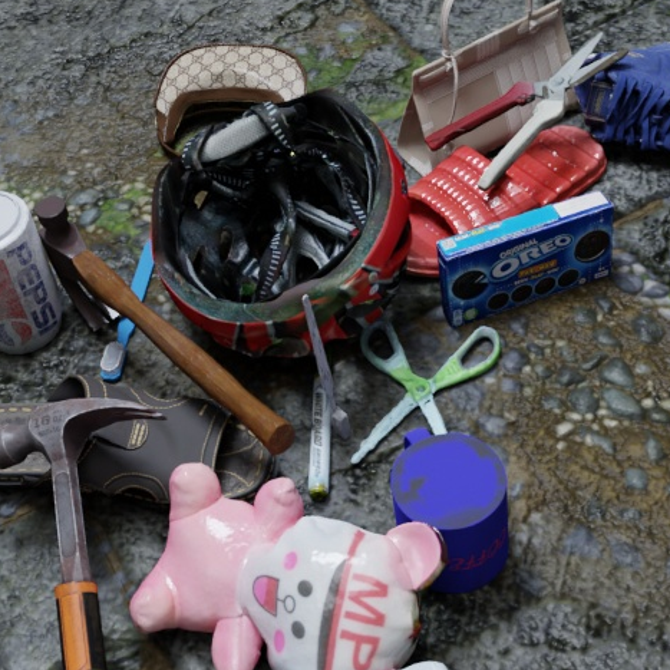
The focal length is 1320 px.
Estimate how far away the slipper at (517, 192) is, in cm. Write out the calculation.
Opposite edges: (405, 261), (602, 147)
Physical size across the view ≈ 20.4 cm
Size in the image = √((602 − 405)² + (261 − 147)²) = 228 px
Distance from the camera = focal length × physical size / size in the image = 1320 × 20.4 / 228 = 118.1 cm
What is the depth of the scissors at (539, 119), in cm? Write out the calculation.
Opposite edges: (479, 190), (622, 49)
Physical size across the view ≈ 17.9 cm
Size in the image = √((622 − 479)² + (190 − 49)²) = 201 px
Distance from the camera = focal length × physical size / size in the image = 1320 × 17.9 / 201 = 117.6 cm
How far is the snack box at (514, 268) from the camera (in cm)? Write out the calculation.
Opposite edges: (441, 285), (612, 228)
Physical size across the view ≈ 15.0 cm
Size in the image = √((612 − 441)² + (285 − 228)²) = 180 px
Distance from the camera = focal length × physical size / size in the image = 1320 × 15.0 / 180 = 110.0 cm
